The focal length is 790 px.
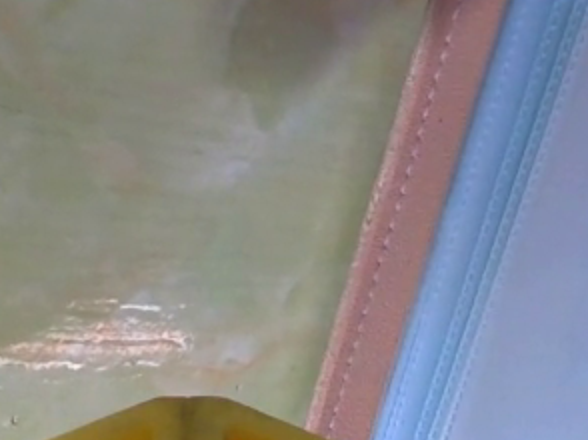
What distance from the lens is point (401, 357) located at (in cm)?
13.4

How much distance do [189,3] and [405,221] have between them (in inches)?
1.92

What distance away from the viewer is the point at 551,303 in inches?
5.72

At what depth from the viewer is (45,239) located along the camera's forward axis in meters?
0.099

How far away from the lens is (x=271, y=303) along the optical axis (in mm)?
125

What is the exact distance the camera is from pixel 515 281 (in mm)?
138

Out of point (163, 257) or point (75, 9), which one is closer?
point (75, 9)

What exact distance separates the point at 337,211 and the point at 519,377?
49 mm

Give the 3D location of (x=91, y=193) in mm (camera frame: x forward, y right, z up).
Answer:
(100, -27, 3)

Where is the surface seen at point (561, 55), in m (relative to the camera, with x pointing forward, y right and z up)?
(0.125, 0.040, 0.025)

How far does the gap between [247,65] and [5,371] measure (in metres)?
0.053

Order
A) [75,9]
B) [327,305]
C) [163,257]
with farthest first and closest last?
[327,305]
[163,257]
[75,9]

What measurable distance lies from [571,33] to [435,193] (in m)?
0.032

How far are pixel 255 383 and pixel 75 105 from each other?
5.7 cm

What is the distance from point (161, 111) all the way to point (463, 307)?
0.062m

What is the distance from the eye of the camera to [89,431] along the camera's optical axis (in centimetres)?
8.1

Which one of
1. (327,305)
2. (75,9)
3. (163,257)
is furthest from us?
(327,305)

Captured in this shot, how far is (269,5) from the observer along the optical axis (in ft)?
0.346

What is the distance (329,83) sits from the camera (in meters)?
0.116

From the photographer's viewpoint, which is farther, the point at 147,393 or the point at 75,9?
the point at 147,393

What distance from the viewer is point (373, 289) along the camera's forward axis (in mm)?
128

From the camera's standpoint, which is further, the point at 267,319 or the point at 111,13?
the point at 267,319

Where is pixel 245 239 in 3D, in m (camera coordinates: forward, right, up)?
(0.118, -0.007, -0.003)
